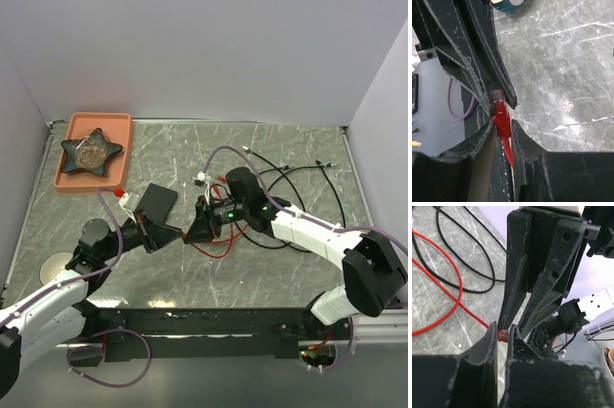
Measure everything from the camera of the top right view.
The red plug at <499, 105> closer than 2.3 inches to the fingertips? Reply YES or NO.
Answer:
YES
